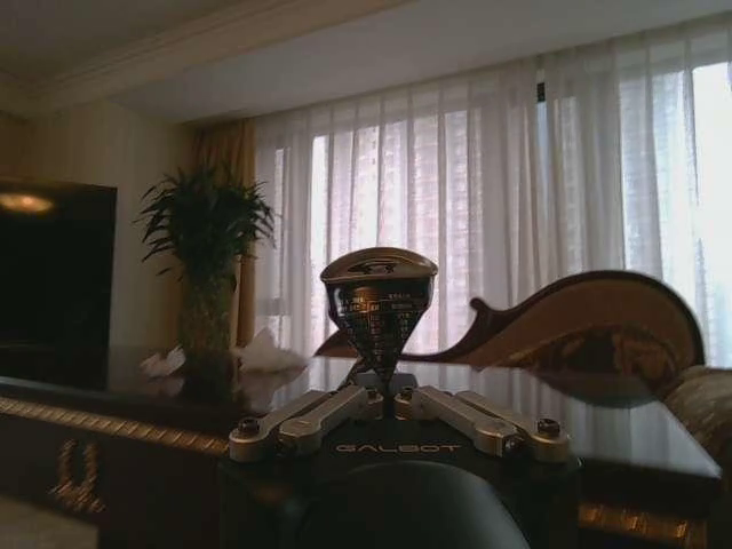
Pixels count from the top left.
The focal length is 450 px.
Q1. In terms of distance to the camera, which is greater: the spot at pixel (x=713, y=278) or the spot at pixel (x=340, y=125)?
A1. the spot at pixel (x=340, y=125)

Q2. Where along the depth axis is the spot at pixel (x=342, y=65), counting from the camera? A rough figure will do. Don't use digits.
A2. eight feet

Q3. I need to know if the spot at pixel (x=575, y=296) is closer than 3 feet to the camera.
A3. no

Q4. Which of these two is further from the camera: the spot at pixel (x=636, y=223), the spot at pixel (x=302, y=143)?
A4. the spot at pixel (x=302, y=143)

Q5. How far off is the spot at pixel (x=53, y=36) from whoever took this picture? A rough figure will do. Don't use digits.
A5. eight feet

